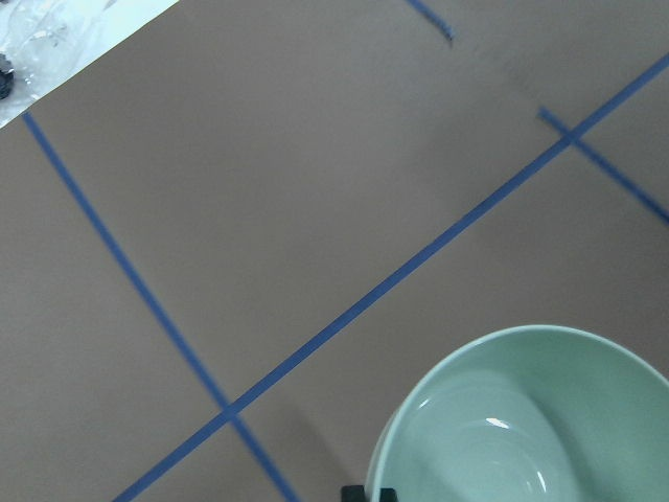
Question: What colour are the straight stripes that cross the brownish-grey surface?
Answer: Blue

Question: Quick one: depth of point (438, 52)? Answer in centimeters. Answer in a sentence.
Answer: The camera sees point (438, 52) at a depth of 48.5 centimetres.

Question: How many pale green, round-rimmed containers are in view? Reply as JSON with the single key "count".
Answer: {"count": 1}

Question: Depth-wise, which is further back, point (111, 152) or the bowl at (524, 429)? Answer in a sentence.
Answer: Between point (111, 152) and the bowl at (524, 429), the greater distance from the camera belongs to point (111, 152).

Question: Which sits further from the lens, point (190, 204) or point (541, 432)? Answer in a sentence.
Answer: Between point (190, 204) and point (541, 432), the one that lies farther from the camera is point (190, 204).

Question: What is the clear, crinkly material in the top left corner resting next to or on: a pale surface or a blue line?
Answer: A pale surface

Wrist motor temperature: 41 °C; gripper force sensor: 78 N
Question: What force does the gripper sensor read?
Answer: The gripper force sensor reads 78 N.

